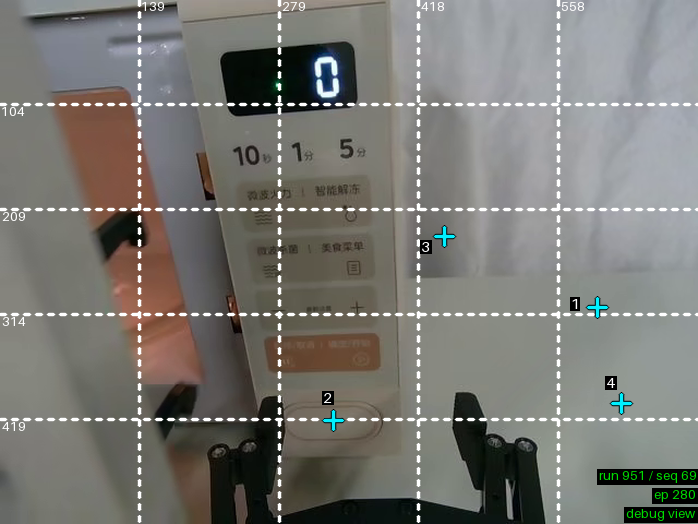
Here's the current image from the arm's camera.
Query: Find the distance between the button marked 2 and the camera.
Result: about 9.4 in
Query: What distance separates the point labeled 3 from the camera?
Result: about 21.5 in
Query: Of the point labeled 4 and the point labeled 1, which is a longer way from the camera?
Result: the point labeled 1
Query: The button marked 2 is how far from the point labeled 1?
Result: about 11.9 in
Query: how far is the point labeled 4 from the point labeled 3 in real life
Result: about 11.5 in
